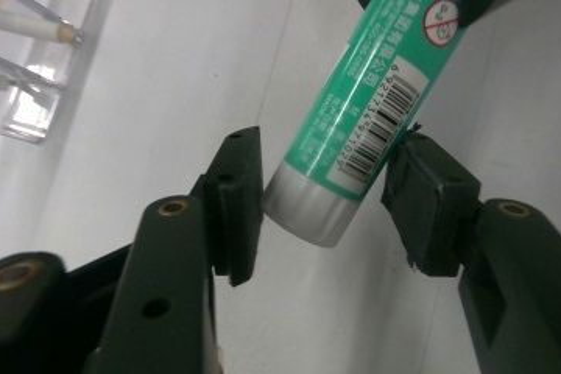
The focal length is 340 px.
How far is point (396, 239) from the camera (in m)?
0.126
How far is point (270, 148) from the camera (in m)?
0.156
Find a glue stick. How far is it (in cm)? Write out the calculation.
Location: (405, 35)
Endpoints: (324, 86), (403, 133)
Size in the image = √((403 − 324)² + (133 − 86)²) = 92 px
Actual size ≈ 2.2 cm
Depth = focal length × actual size ÷ size in the image = 340 × 2.2 ÷ 92 = 8.1 cm
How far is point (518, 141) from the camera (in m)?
0.116
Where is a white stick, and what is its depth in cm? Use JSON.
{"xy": [35, 27], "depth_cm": 21.1}
